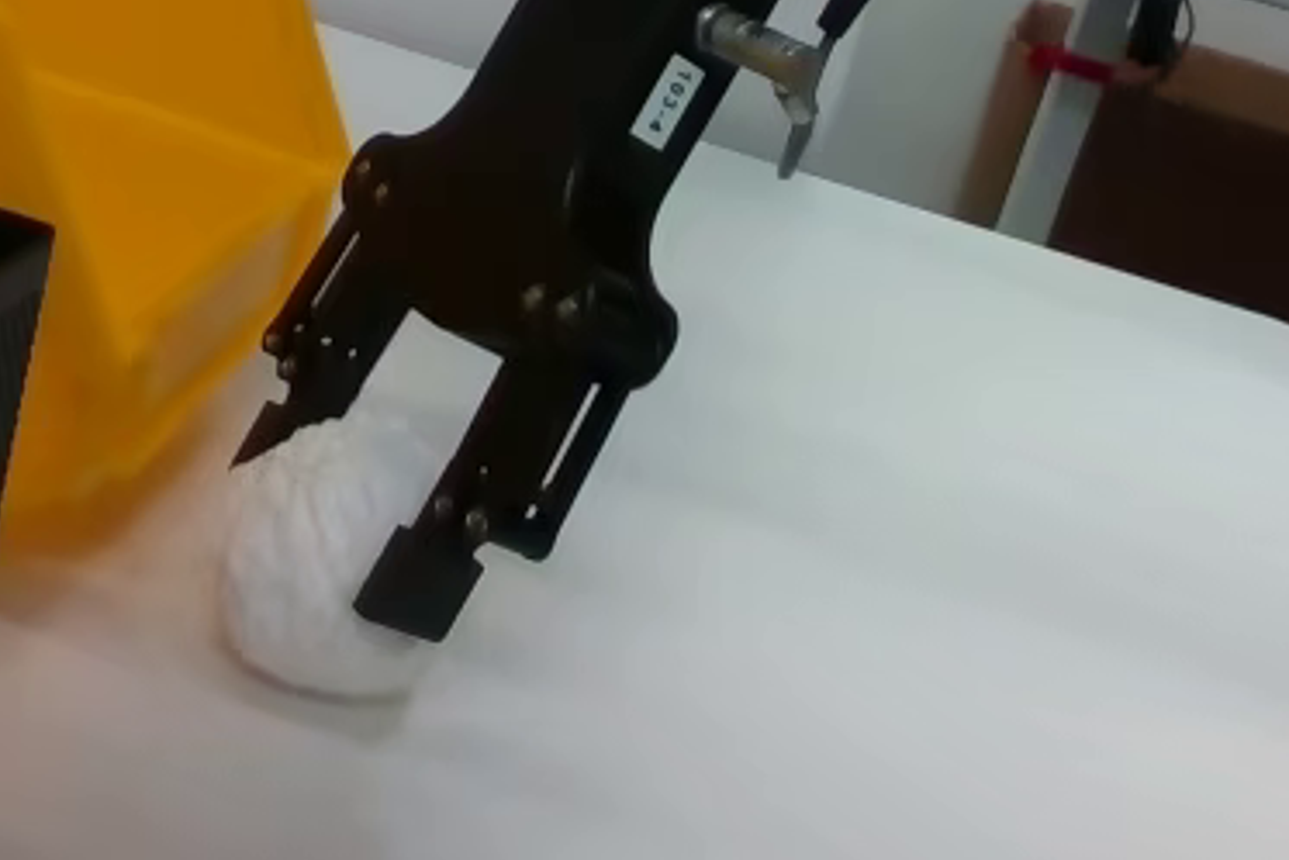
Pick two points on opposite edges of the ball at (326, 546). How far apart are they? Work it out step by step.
Actual size ≈ 5.3 cm
Endpoints: (324, 427), (329, 696)
Apparent size = √((329 − 324)² + (696 − 427)²) = 269 px
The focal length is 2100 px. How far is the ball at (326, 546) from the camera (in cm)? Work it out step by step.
Depth = focal length × actual size / apparent size = 2100 × 5.3 / 269 = 41.4 cm
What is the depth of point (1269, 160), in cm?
244.6
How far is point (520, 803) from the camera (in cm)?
40.2
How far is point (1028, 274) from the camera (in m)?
0.761
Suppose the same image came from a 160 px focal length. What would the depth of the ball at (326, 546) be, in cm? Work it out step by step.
Depth = focal length × actual size / apparent size = 160 × 5.3 / 269 = 3.2 cm
